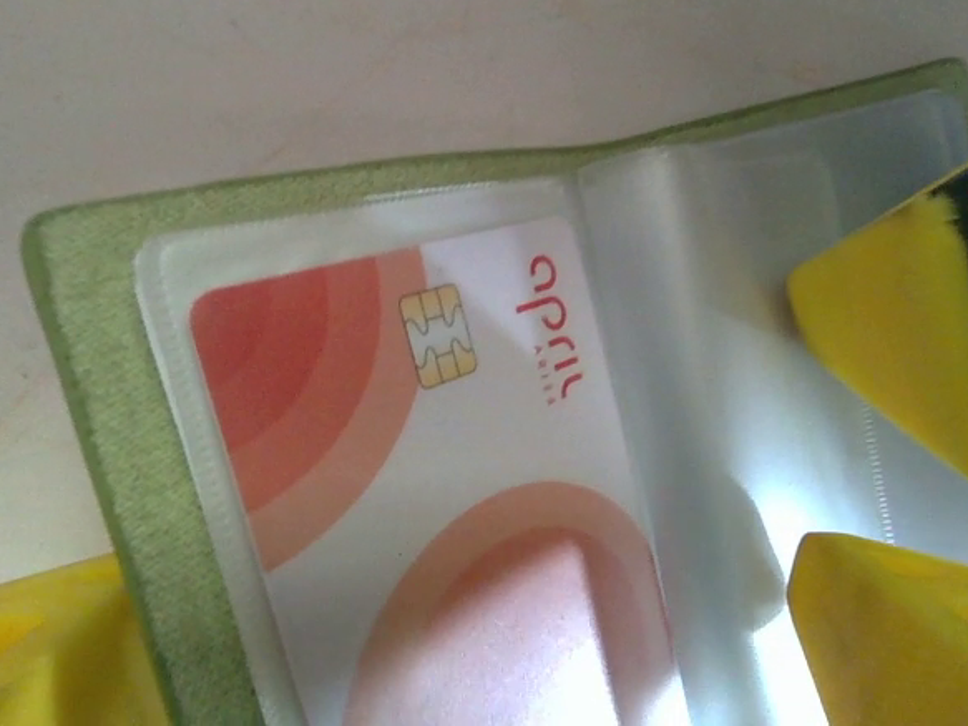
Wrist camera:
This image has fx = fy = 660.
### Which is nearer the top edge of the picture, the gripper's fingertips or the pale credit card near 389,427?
The pale credit card near 389,427

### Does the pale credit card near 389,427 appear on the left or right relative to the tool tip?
Left

